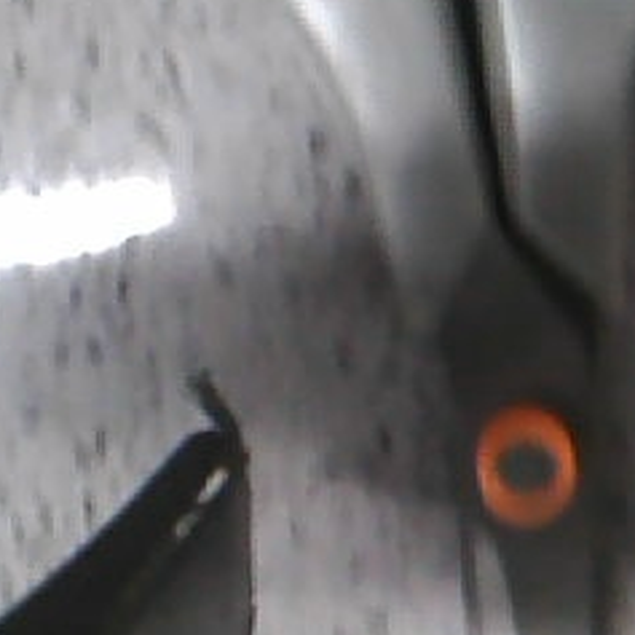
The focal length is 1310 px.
Calculate the distance from the orange pivot screw at (526,451) to the scissors at (494,129). In cm, please. A rough figure will do. Digits only.
Answer: 3
Judging by the image, how wide do you think the orange pivot screw at (526,451) is? In cm, please. A rough figure will do. Digits only.
Answer: 1
